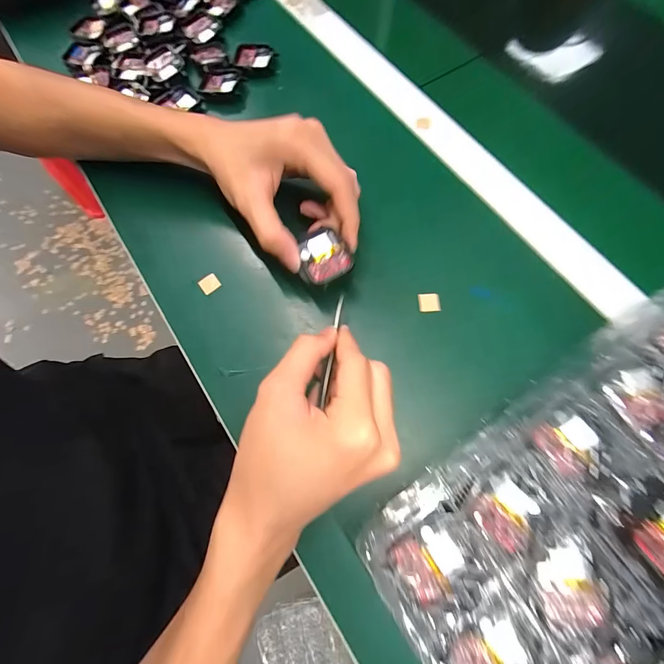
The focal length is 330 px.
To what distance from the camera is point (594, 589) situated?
178 millimetres

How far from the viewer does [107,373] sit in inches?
17.64

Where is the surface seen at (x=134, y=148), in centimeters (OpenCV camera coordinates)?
(-17.5, -16.2, 29.1)

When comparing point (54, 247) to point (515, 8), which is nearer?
point (515, 8)

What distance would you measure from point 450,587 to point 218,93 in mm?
472

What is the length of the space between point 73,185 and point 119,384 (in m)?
1.163

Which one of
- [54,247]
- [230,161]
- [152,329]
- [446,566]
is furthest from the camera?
[54,247]

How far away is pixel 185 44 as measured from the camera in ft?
1.213

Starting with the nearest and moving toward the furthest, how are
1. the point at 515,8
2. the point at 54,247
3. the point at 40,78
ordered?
1. the point at 40,78
2. the point at 515,8
3. the point at 54,247

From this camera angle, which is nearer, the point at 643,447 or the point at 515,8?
the point at 643,447

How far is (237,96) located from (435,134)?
0.711ft

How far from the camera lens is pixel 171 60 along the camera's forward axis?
36.0cm

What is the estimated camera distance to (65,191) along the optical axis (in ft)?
4.046

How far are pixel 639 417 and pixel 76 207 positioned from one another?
1660 millimetres

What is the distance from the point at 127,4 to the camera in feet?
1.301

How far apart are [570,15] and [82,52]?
1.025m

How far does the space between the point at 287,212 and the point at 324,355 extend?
16.3 centimetres

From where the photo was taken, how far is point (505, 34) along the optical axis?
81.8 centimetres

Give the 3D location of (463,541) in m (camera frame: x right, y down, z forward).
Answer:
(0.076, 0.121, 0.191)

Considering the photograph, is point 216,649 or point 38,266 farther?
point 38,266

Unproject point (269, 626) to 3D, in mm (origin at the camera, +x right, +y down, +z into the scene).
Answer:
(-147, 695, 778)

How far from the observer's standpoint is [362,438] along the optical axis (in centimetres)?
16.6

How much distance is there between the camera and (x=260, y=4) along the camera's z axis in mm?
409
